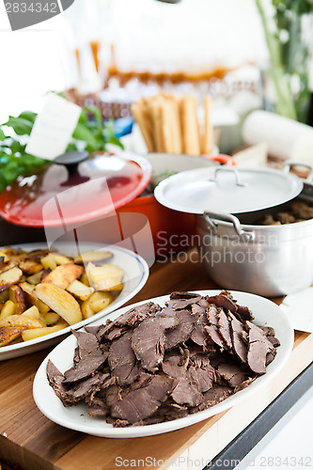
Estimate how far the slice of cooked meat located at (143, 399) lies from the breadstick located at (190, 125) in the physical scene.
Between the breadstick located at (190, 125) and the slice of cooked meat located at (143, 399), the distance is 80.8 centimetres.

In person, which is bigger, the sliced roast beef located at (165, 360) or the slice of cooked meat located at (143, 399)?
Measured along its longest side, the larger of the sliced roast beef located at (165, 360) and the slice of cooked meat located at (143, 399) is the sliced roast beef.

longest dimension the pot lid located at (227, 189)
The real-world length of the pot lid located at (227, 189) comes to approximately 23.3 centimetres.

To grasp the white label card, what opening width is needed?
The width across the white label card works out to 7.0 centimetres.

What's the span of the white label card along its longest direction?
Lengthwise, the white label card comes in at around 11.1 centimetres.

